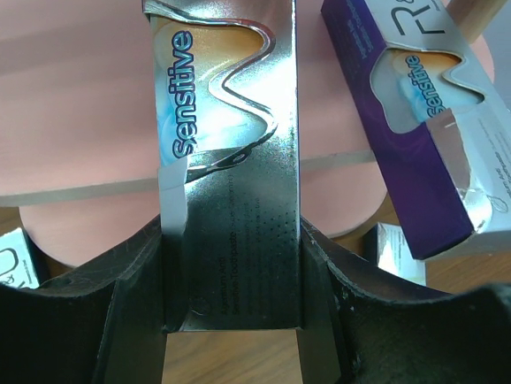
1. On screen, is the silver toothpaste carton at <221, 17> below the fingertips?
No.
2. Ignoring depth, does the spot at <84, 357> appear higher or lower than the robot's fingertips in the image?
Lower.
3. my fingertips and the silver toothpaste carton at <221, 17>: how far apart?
7.9 cm.
